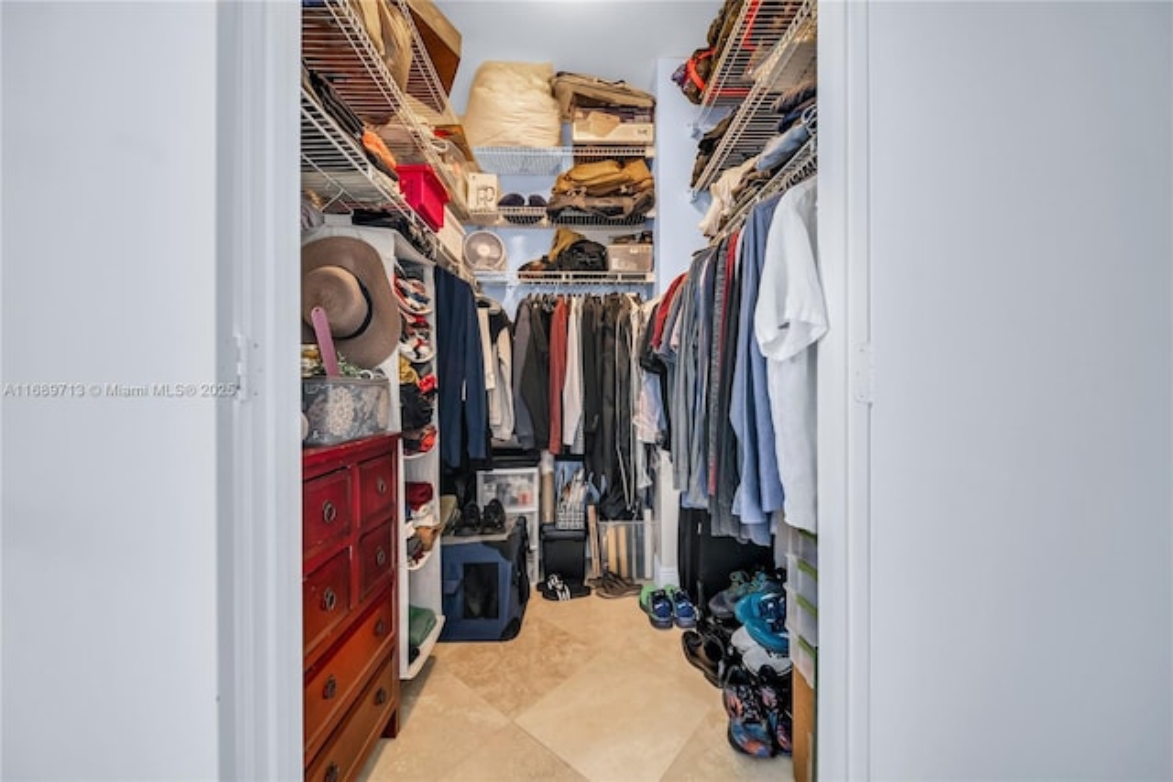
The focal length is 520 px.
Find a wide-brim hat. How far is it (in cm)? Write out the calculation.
Position in the image: (350, 299)
Edge pixels: (321, 238), (380, 363)
Apparent size = sqrt((380 - 321)^2 + (363 - 238)^2) = 138 px
Physical size: about 36.6 cm
Depth = focal length * physical size / apparent size = 520 * 36.6 / 138 = 137.9 cm
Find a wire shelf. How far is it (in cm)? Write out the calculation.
Position in the image: (548, 220)
Edge pixels: (470, 217), (653, 218)
Apparent size = sqrt((653 - 470)^2 + (218 - 217)^2) = 183 px
Physical size: about 89.6 cm
Depth = focal length * physical size / apparent size = 520 * 89.6 / 183 = 254.6 cm
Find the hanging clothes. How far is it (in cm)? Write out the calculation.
Position in the image: (794, 343)
Edge pixels: (790, 189), (794, 526)
Apparent size = sqrt((794 - 790)^2 + (526 - 189)^2) = 337 px
Physical size: about 69.1 cm
Depth = focal length * physical size / apparent size = 520 * 69.1 / 337 = 106.6 cm
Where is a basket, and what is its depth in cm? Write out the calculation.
Position in the image: (345, 409)
Edge pixels: (303, 411), (389, 403)
Apparent size = sqrt((389 - 303)^2 + (411 - 403)^2) = 86 px
Physical size: about 20.4 cm
Depth = focal length * physical size / apparent size = 520 * 20.4 / 86 = 123.3 cm
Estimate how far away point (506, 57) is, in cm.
231.4
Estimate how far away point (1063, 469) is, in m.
0.722
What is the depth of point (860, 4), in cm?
74.8
